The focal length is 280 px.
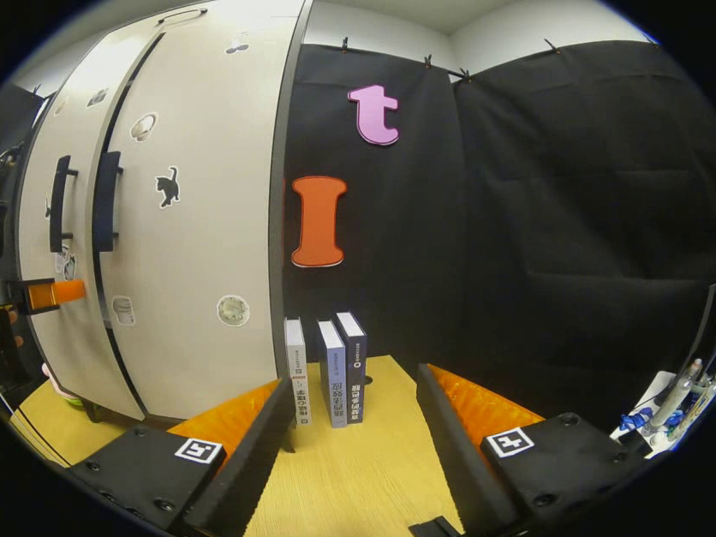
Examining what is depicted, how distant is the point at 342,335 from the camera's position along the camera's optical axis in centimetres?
57.4

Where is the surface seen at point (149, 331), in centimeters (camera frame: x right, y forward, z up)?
(-29.8, 30.0, -10.7)

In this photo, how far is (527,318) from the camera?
82.6 centimetres

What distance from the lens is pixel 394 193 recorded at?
91.4 cm

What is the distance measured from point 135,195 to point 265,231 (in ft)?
0.647

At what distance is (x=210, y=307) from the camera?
32.1 centimetres

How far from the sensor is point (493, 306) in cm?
94.2

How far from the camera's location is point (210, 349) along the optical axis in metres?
0.329

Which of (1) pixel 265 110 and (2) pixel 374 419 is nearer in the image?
(1) pixel 265 110

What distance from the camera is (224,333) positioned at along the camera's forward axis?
332 mm

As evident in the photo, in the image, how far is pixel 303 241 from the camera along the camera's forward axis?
0.839 meters

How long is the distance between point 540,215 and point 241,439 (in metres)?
1.000

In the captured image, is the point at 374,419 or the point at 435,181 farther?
the point at 435,181

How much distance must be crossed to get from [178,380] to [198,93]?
0.485 m

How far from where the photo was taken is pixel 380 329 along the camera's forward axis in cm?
98.1

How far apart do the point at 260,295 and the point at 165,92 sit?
0.376m

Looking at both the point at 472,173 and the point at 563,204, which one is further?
the point at 472,173

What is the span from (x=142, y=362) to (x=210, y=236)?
26.1 cm

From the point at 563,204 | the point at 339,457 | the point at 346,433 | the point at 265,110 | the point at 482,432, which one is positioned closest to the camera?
the point at 482,432

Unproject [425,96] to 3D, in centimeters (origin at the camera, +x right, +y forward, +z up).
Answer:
(28.5, 88.9, 79.3)

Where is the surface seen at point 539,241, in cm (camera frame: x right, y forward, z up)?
(61.9, 78.3, 10.0)

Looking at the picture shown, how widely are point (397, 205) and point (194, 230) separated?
0.741 meters

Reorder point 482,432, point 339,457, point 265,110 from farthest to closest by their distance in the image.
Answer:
point 339,457, point 265,110, point 482,432
